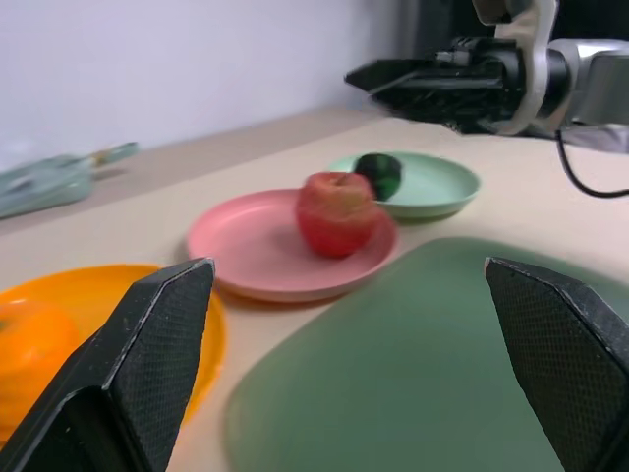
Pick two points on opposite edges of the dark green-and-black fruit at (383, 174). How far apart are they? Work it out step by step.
True size ≈ 5.6 cm
Opposite edges: (366, 154), (397, 191)
Size in the image = √((397 - 366)² + (191 - 154)²) = 48 px
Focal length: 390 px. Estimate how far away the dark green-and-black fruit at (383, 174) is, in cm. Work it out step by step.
Depth = focal length · true size / size in the image = 390 · 5.6 / 48 = 45.5 cm
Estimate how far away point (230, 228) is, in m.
0.40
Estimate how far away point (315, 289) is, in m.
0.29
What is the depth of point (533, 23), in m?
0.25
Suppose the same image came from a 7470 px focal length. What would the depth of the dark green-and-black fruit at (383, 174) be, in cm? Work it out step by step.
Depth = focal length · true size / size in the image = 7470 · 5.6 / 48 = 871.5 cm
